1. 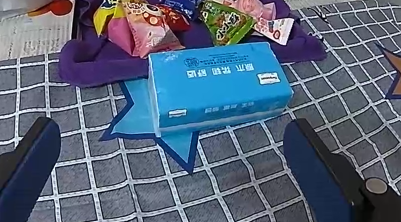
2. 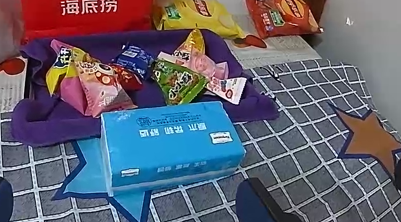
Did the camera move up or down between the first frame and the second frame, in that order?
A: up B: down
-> A
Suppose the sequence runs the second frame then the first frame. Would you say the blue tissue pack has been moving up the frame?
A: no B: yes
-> B
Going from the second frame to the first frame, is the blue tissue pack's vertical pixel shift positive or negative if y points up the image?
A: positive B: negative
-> A
